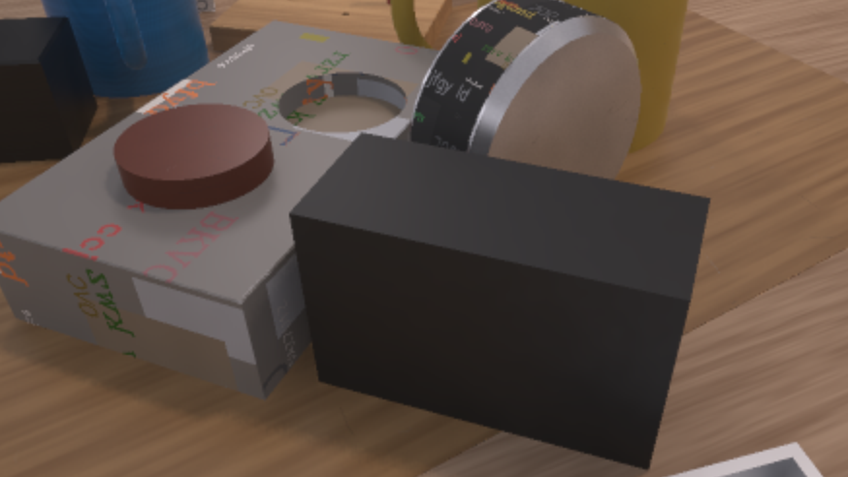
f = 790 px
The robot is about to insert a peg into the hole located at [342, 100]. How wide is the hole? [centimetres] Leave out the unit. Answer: 5
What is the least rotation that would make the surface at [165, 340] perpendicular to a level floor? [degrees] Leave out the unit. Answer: 0
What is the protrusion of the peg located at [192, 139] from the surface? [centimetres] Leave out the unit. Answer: 1
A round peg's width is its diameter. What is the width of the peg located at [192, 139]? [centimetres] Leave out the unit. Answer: 5
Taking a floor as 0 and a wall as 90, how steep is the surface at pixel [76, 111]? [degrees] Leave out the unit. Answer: 90
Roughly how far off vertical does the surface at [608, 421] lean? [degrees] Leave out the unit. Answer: 0
